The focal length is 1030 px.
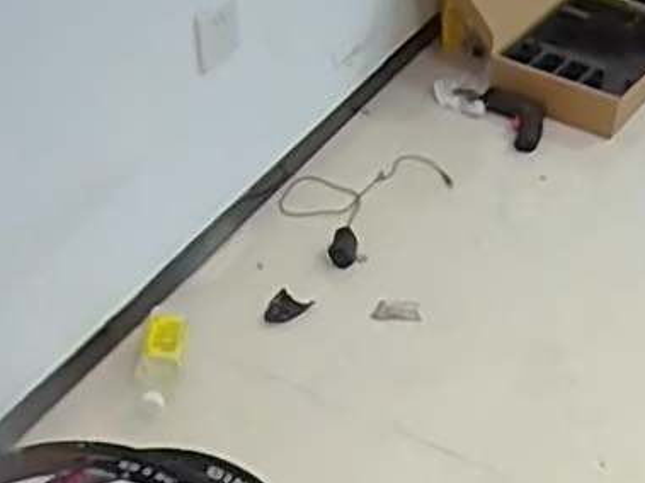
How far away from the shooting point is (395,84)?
6.584 ft

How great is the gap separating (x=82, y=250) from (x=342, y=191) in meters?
0.514

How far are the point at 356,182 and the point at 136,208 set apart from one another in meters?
0.464

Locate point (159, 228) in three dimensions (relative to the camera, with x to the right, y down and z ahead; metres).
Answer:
(-0.230, -0.017, 1.483)

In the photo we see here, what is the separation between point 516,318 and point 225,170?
19.54 inches

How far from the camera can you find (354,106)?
1899 millimetres

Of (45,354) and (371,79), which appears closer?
(45,354)

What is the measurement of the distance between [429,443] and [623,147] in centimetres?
79.1

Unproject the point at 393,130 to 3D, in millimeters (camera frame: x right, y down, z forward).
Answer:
(130, -201, 1890)

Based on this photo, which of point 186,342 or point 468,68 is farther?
point 468,68

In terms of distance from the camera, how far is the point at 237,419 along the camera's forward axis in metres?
1.339

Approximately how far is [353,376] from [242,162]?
421 millimetres

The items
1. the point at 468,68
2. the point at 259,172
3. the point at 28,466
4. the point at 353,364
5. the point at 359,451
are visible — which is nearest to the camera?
the point at 28,466

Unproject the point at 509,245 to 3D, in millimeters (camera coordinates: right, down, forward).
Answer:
(306, 6, 1680)

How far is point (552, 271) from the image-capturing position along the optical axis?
5.368 feet

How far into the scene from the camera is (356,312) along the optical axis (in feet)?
5.013

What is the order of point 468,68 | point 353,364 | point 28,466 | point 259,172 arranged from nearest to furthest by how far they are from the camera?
1. point 28,466
2. point 353,364
3. point 259,172
4. point 468,68

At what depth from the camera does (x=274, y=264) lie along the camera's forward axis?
156.7cm

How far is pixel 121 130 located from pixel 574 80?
91.9 cm

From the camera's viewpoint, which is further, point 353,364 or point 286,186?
point 286,186

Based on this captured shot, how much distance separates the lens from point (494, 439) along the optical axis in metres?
1.329

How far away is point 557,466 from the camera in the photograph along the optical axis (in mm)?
1287

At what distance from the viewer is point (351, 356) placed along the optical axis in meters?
1.451
